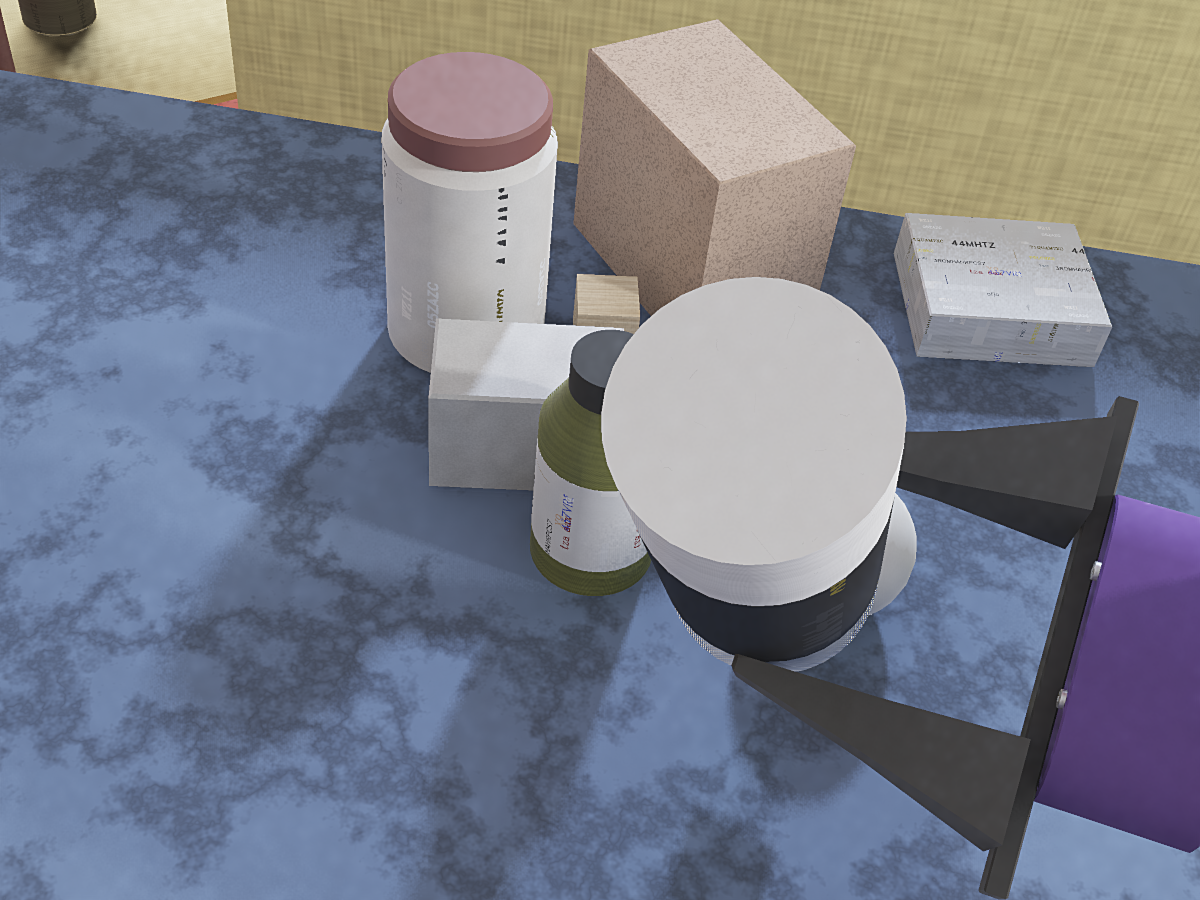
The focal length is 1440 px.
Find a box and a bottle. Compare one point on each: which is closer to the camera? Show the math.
Box: pixel (704, 166), depth: about 58.4 cm
Bottle: pixel (759, 464), depth: about 28.2 cm
Comparison: 28.2 < 58.4
Closer to the camera: bottle
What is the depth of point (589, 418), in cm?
49.8
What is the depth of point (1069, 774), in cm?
35.2
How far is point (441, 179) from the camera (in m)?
0.548
